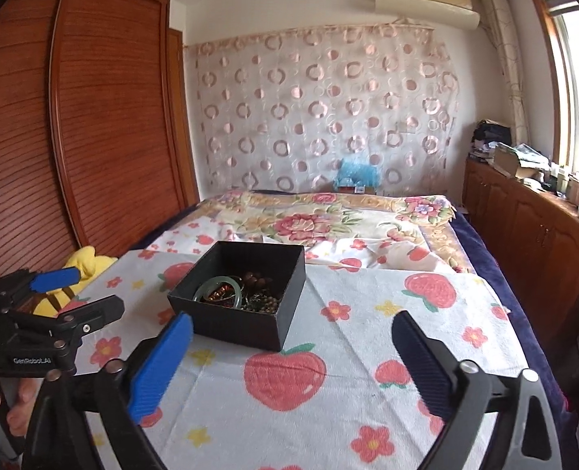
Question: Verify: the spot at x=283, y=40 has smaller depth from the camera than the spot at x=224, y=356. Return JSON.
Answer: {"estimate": false}

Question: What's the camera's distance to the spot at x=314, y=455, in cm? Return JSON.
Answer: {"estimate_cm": 13.7}

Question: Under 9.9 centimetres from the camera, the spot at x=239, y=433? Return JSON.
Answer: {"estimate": false}

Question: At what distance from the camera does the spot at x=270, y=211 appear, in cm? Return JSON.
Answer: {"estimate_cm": 135.6}

